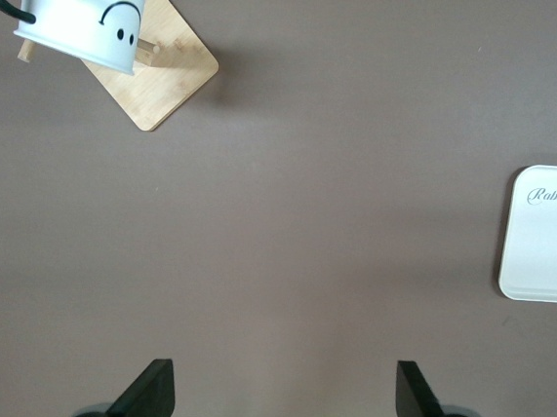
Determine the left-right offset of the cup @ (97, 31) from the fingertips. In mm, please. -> 169mm left, more or less.
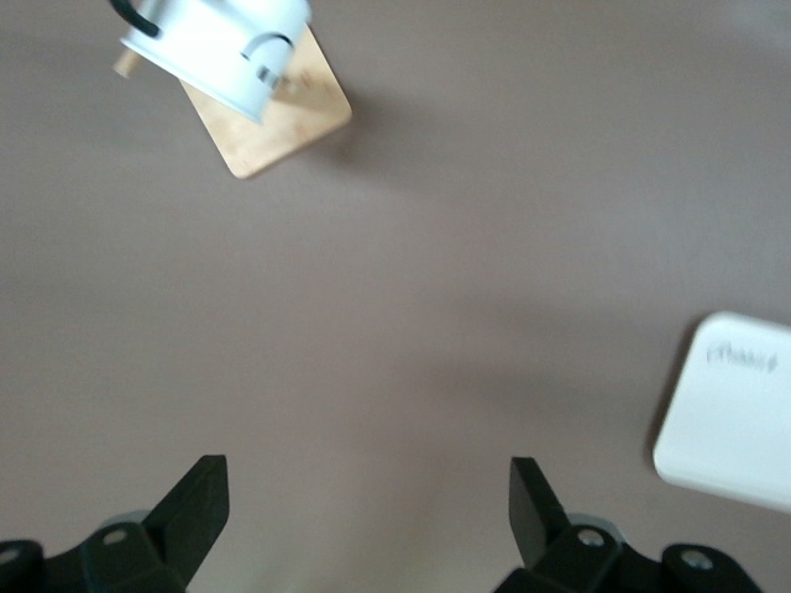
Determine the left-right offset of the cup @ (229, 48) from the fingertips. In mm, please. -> 94mm left, more or less.
